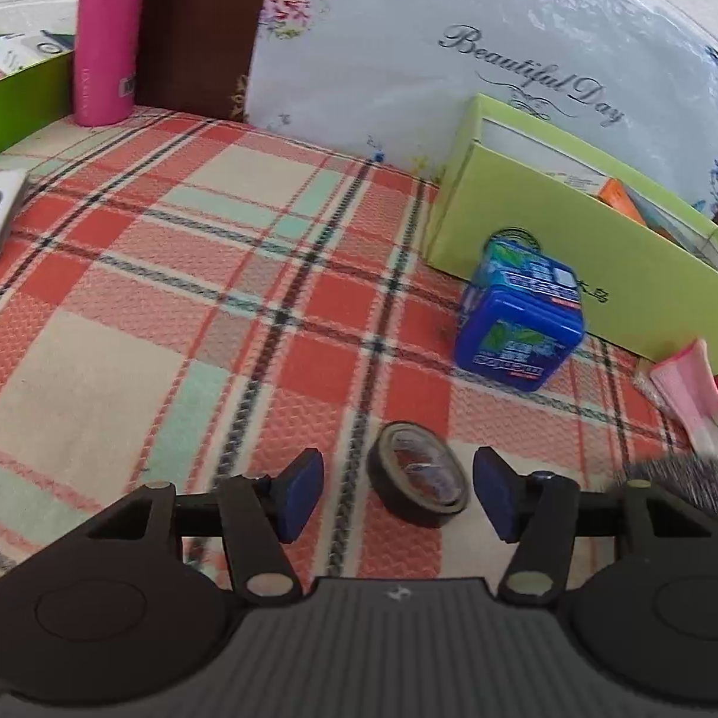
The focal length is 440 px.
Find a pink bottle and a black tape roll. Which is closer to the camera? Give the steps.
Pink bottle: at (107, 102), depth ≈ 29.0 cm
Black tape roll: at (416, 476), depth ≈ 16.3 cm
Compare the depths: 16.3 < 29.0
Answer: black tape roll
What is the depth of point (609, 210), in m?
0.222
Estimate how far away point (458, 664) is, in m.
0.045
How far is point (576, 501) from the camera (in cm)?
8.7
